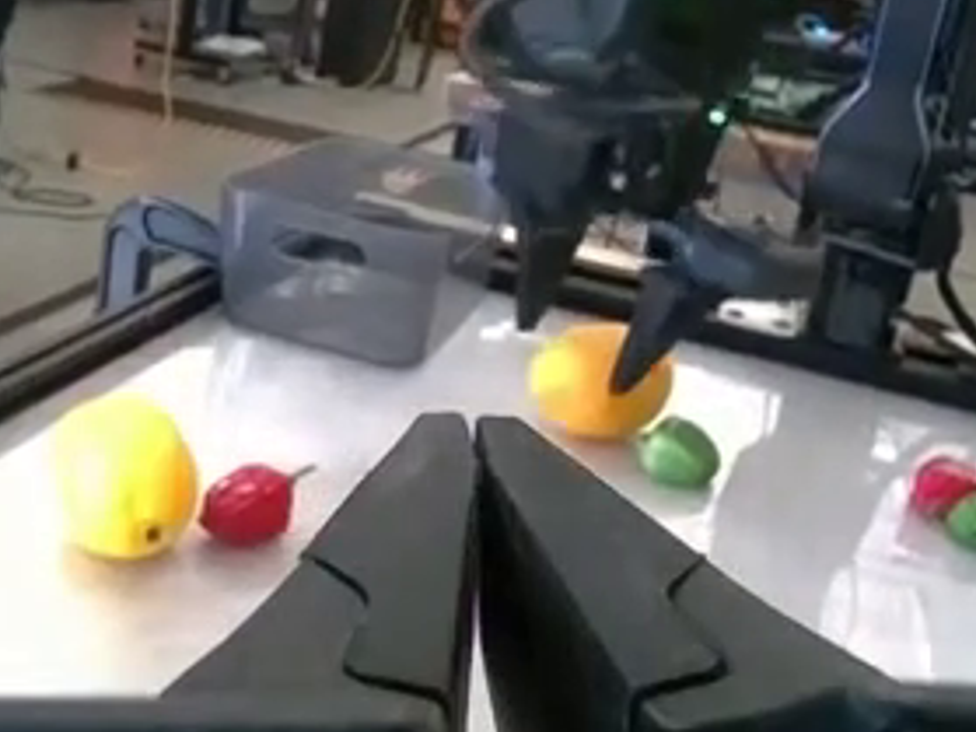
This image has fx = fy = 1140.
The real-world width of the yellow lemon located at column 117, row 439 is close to forty-six millimetres.
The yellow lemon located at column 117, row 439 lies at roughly four hundred three millimetres from the camera.
